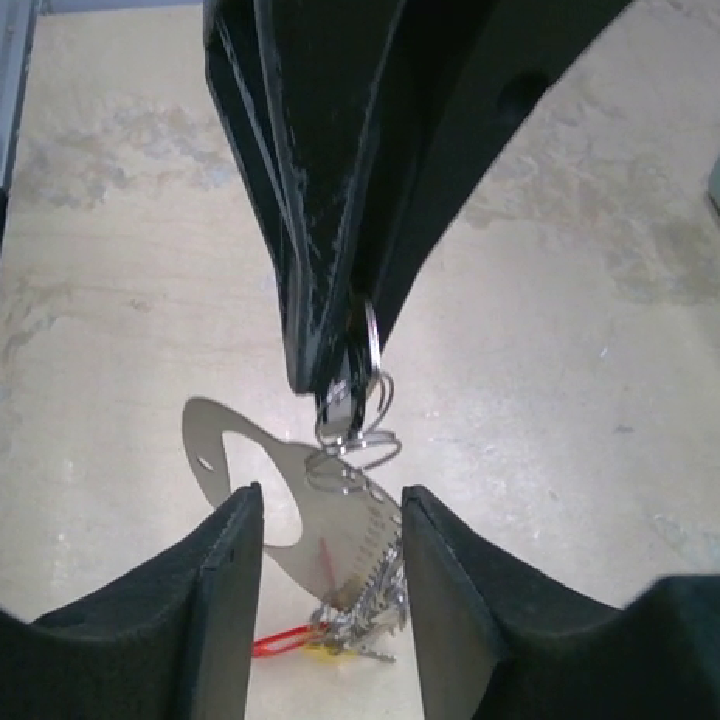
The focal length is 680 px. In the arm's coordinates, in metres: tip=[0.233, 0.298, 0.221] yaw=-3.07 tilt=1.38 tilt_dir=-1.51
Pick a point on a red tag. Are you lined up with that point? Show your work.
Red tag: pixel (280, 643)
Where the gripper would land if lowered straight down: (321, 640)
Gap right in the image ≈ -0.020 m
Gap up in the image ≈ 0.000 m
Image right, in the arm's axes = (cos(yaw), sin(yaw)) = (cos(-3.07), sin(-3.07)) = (-0.997, -0.072)
Image up, in the arm's axes = (-sin(yaw), cos(yaw)) = (0.072, -0.997)
Move = gap right × image right + gap up × image up = -0.020 × (-0.997, -0.072) + 0.000 × (0.072, -0.997) = (0.020, 0.001) m
Goal = tip + move = (0.233, 0.298) + (0.020, 0.001) = (0.253, 0.299) m
Length of the move = √(0.020² + 0.001²) = 0.02002 m
Lined up (within 0.02 m)? 0.02002 ≥ 0.02, so no
